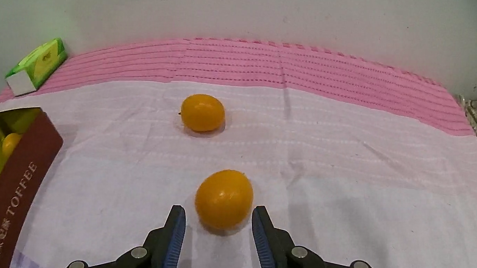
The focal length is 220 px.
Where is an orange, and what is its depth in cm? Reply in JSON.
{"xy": [224, 196], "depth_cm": 12.7}
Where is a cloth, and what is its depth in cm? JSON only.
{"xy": [359, 157], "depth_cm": 17.6}
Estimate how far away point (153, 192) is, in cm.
16.3
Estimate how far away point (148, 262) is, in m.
0.072
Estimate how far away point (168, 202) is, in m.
0.157
